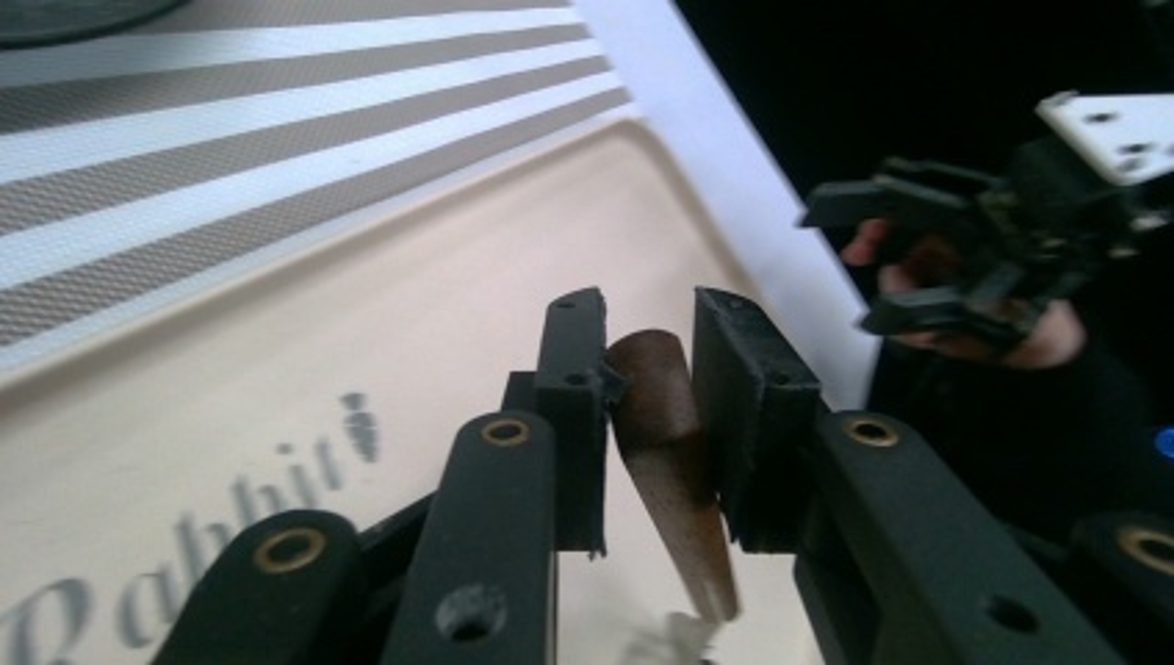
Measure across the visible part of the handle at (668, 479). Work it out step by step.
True span ≈ 1.1 cm
Opposite edges: (639, 487), (706, 470)
Apparent span = √((706 − 639)² + (487 − 470)²) = 69 px
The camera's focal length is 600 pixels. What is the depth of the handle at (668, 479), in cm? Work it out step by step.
Depth = focal length × true span / apparent span = 600 × 1.1 / 69 = 9.6 cm
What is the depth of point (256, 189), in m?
0.176
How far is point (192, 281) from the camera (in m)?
0.154
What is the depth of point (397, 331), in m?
0.188
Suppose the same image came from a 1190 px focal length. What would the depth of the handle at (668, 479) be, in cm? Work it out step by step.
Depth = focal length × true span / apparent span = 1190 × 1.1 / 69 = 19.0 cm
